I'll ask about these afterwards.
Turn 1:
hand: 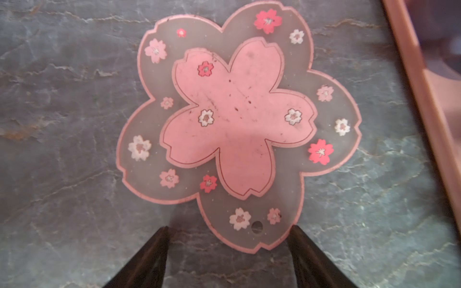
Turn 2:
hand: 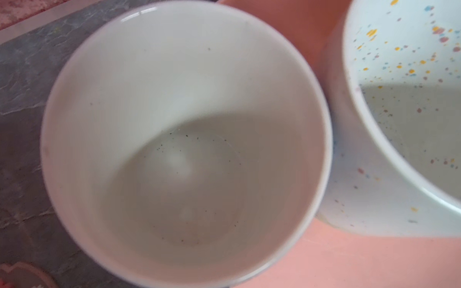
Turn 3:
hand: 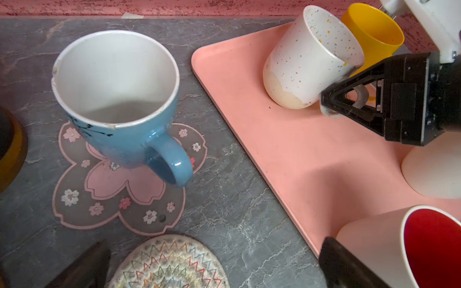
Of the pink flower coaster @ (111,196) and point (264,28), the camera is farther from point (264,28).
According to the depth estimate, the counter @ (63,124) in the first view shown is 0.109 m from the camera.
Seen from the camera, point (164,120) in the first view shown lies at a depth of 0.106 m.
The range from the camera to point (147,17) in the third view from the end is 0.119 m.
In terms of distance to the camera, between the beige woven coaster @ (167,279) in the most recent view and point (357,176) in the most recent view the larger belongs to point (357,176) in the most recent view.
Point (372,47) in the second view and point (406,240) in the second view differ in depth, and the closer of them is point (372,47) in the second view.
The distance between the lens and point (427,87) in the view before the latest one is 0.143 m.
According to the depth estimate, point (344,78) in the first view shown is 0.111 m from the camera.
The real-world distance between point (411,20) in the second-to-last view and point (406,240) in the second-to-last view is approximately 0.112 m.
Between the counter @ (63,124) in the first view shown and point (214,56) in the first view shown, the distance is 0.111 m.
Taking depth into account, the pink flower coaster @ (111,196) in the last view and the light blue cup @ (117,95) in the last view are 0.091 m apart.
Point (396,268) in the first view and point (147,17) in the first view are 0.223 m apart.
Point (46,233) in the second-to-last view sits 0.146 m from the camera.
